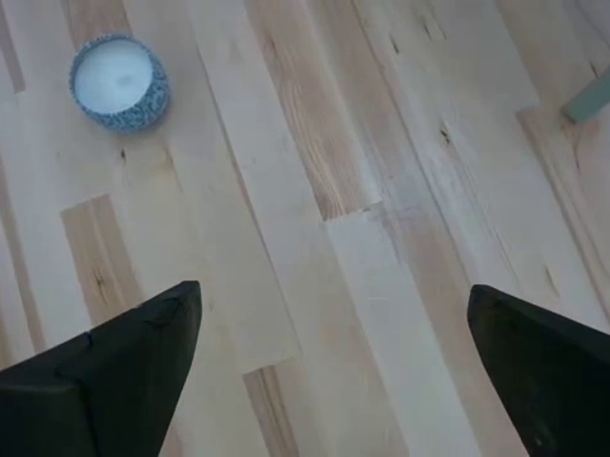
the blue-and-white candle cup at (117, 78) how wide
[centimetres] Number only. 6.6
